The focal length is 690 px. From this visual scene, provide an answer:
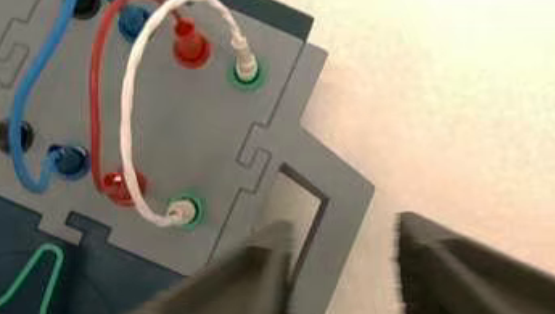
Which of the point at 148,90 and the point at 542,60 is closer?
the point at 148,90

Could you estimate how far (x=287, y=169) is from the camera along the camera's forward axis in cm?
26.6

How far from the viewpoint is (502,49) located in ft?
1.180

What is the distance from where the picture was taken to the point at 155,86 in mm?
263

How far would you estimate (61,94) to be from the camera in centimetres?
26.1

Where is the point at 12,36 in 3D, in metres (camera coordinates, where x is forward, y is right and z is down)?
(0.262, -0.101, -0.046)

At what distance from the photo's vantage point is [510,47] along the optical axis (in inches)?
14.18

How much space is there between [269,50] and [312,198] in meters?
0.077

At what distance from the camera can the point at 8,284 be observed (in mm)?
255

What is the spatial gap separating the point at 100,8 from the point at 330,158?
106mm

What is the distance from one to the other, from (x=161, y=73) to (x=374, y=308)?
16.3 centimetres

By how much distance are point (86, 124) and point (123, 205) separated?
0.110 feet

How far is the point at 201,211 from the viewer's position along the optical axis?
0.849ft

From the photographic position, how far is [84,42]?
0.863ft

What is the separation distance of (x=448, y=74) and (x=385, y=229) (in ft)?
0.289

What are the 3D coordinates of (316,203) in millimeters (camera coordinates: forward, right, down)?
(306, 18, 20)

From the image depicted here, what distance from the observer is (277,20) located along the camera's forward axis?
268 millimetres

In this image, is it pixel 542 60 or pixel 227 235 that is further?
pixel 542 60

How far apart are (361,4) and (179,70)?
0.134 metres

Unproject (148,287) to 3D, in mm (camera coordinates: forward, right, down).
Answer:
(257, -47, 48)
